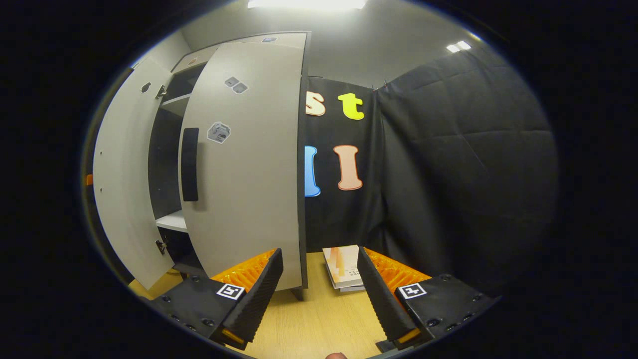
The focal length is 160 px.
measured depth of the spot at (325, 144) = 912 mm
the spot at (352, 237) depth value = 960 mm
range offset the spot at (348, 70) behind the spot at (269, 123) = 769 mm
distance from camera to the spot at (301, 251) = 384 mm
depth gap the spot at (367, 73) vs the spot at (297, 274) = 723 mm
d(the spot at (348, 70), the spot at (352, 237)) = 1577 mm
